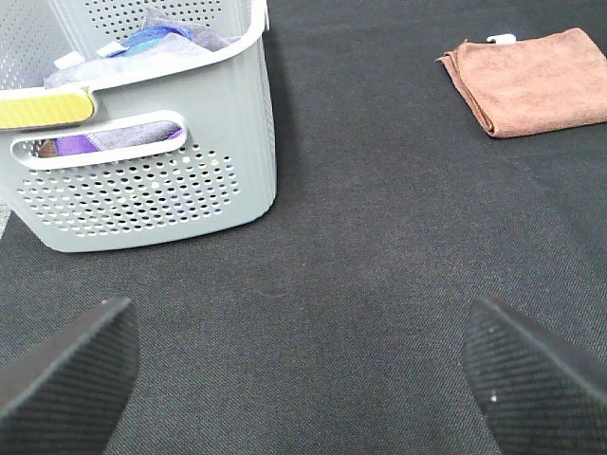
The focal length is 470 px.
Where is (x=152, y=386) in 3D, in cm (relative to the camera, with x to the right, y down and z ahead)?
(-11.1, 13.4, 35.1)

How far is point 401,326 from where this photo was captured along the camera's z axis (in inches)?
14.37

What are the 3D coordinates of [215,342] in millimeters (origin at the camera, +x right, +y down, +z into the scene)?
(-68, 107, 369)

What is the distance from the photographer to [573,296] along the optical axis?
0.370 metres

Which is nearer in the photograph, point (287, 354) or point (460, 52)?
point (287, 354)

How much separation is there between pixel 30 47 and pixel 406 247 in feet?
1.375

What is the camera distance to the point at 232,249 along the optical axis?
42.3 cm

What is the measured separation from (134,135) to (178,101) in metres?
0.091

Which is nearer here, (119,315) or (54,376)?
(54,376)

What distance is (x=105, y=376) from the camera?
9.7cm

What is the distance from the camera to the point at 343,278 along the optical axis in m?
0.395

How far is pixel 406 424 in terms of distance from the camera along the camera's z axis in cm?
32.1

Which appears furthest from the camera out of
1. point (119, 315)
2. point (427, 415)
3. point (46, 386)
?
point (427, 415)

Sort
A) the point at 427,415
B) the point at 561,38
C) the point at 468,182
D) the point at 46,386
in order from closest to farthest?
the point at 46,386
the point at 427,415
the point at 468,182
the point at 561,38

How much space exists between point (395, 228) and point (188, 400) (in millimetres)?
221

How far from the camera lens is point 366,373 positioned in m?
0.344

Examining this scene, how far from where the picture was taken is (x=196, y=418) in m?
0.333

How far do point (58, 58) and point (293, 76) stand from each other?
270mm

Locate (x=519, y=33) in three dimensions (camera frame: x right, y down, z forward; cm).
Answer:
(27.6, -22.0, 60.0)

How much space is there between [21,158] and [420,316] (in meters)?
0.313

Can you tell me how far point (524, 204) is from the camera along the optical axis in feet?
1.414

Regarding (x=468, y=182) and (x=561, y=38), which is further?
(x=561, y=38)

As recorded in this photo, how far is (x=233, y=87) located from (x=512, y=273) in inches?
10.50
